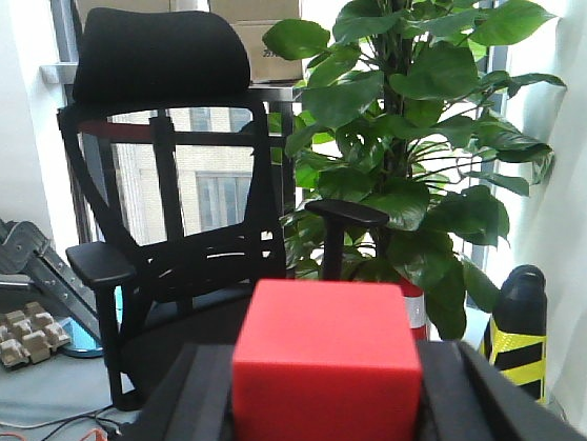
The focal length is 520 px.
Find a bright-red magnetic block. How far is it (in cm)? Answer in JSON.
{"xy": [326, 368], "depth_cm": 8.5}
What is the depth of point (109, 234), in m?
1.145
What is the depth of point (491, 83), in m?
1.306
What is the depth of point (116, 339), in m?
1.008
